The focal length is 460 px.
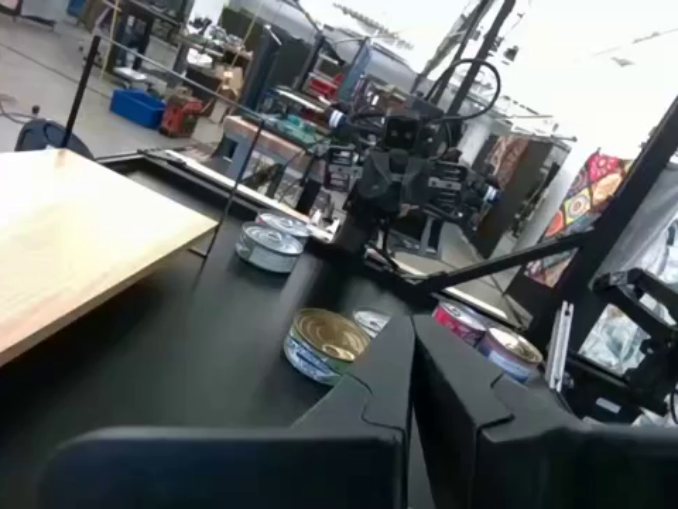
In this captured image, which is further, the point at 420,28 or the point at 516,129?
the point at 516,129

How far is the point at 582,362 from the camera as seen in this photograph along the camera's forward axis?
2.600ft

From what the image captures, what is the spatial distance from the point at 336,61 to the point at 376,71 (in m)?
0.37

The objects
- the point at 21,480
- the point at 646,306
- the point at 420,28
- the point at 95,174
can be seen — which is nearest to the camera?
the point at 21,480

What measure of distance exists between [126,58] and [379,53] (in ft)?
7.82

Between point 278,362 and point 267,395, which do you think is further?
point 278,362

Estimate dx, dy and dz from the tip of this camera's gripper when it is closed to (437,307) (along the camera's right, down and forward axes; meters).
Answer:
(0.148, 0.070, 0.657)

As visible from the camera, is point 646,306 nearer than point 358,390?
No

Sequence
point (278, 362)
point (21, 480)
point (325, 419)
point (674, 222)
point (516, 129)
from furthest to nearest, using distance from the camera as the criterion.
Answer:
point (516, 129) → point (674, 222) → point (278, 362) → point (21, 480) → point (325, 419)

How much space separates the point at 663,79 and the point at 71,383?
15.386 feet

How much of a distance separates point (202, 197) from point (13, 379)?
0.49 metres

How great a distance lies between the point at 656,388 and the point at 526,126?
388.4 centimetres

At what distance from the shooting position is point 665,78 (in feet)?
11.91

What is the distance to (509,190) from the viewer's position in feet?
12.99

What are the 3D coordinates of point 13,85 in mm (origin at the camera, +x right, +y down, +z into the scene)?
(-2402, -1249, 3557)

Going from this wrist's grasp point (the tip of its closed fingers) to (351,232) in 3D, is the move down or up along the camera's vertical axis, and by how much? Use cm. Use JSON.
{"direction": "up", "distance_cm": 5.6}

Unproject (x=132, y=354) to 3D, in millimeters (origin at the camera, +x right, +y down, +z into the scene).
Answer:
(-157, 76, 359)

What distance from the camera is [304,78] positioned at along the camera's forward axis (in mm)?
2851

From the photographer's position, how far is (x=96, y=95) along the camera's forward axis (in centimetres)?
436.4

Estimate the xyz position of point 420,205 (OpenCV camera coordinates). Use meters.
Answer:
(0.104, -0.062, 0.578)

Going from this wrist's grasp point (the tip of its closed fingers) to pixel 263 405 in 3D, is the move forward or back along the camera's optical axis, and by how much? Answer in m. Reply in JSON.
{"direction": "forward", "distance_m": 0.260}

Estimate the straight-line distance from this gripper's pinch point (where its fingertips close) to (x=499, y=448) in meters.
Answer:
0.06

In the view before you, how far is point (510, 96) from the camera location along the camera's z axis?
4160 mm

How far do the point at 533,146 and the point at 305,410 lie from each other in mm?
4053

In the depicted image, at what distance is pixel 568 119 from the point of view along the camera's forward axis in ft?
13.10

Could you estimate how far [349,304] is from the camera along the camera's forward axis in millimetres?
622

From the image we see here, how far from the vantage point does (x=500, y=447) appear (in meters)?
0.05
